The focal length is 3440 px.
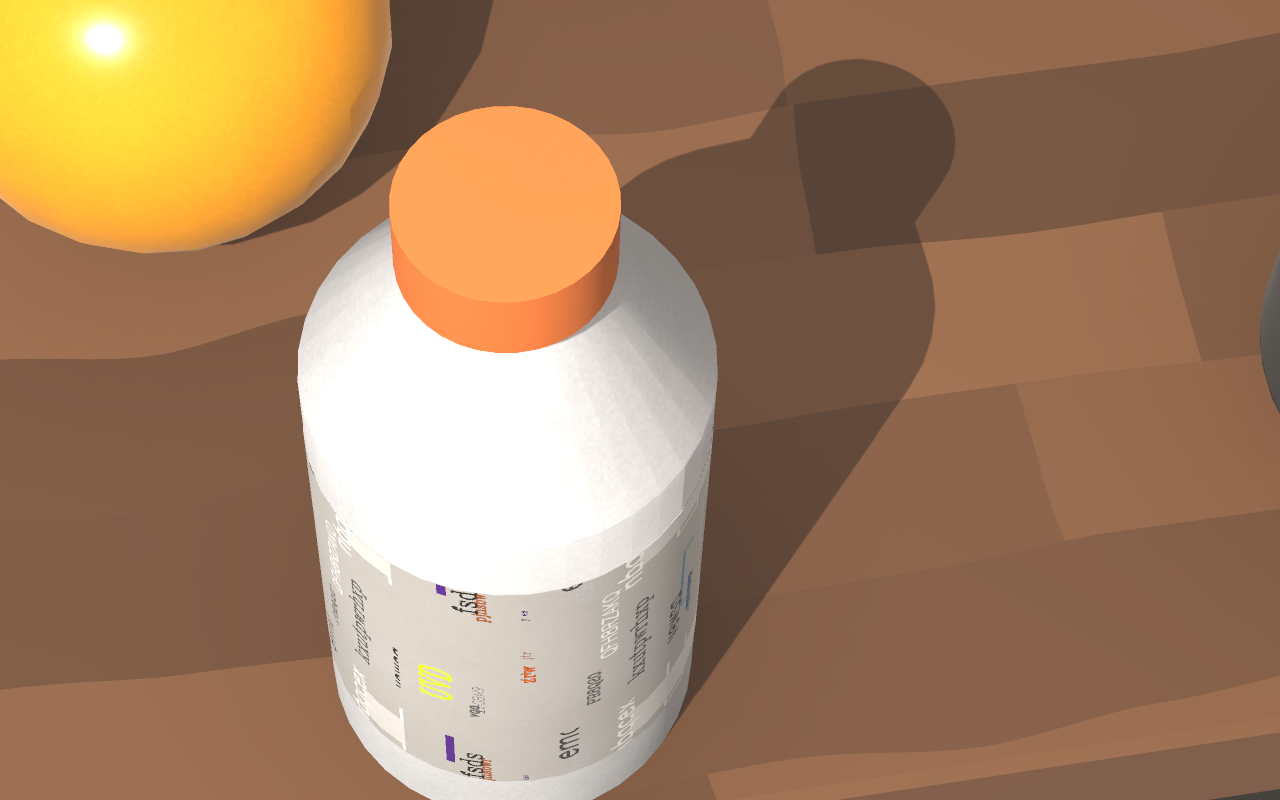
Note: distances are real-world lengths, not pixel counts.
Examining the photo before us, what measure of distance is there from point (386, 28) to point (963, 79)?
112 mm

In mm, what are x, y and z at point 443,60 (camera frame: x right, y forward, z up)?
(-36, 621, 61)

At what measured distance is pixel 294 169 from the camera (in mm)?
564

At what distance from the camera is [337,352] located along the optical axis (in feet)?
1.542

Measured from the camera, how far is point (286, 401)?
586mm

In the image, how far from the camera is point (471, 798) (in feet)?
1.789

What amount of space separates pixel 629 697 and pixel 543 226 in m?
0.107

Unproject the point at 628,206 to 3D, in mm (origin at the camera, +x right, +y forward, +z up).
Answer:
(-2, 607, 34)

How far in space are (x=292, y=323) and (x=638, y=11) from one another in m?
0.090

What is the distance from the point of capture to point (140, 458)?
1.903 ft

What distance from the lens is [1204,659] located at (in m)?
0.567

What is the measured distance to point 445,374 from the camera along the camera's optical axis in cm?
45.5

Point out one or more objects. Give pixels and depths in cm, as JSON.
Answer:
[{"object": "bottle", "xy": [509, 467], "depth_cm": 46.0}]

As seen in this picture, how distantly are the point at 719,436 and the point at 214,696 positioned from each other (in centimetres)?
9.6

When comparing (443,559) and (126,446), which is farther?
(126,446)

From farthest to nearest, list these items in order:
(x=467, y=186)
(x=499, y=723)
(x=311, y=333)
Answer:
(x=499, y=723)
(x=311, y=333)
(x=467, y=186)

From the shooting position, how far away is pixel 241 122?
550 mm

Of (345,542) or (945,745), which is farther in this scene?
(945,745)
